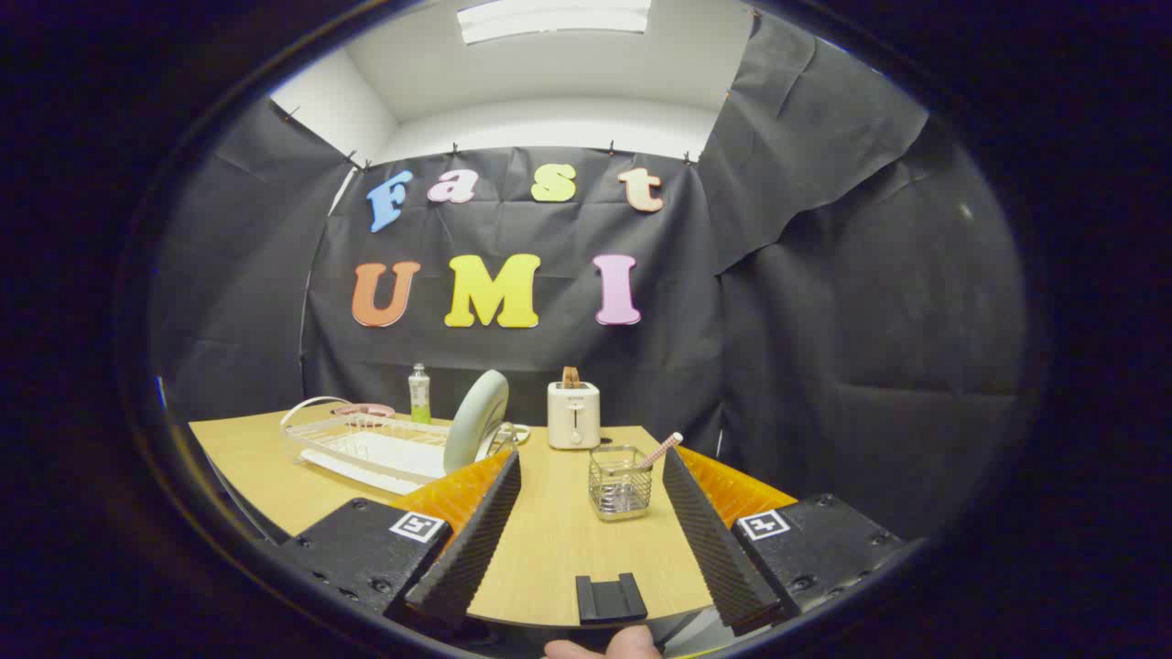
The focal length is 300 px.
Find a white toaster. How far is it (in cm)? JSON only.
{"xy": [573, 414], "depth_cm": 64.2}
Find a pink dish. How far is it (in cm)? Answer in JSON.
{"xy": [363, 408], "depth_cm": 73.1}
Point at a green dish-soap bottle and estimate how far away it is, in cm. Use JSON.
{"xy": [419, 394], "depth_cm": 69.1}
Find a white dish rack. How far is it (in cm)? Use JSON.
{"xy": [380, 450], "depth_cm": 43.2}
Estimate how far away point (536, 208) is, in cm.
107.6
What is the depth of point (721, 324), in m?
1.06
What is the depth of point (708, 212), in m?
1.12
